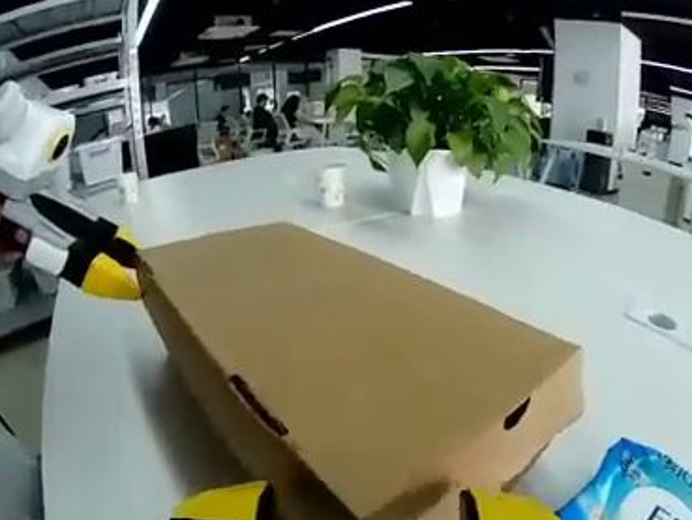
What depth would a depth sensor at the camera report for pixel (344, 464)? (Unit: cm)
10.3 cm
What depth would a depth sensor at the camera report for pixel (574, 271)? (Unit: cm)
49.2 cm
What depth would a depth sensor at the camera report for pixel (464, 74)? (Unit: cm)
58.9 cm
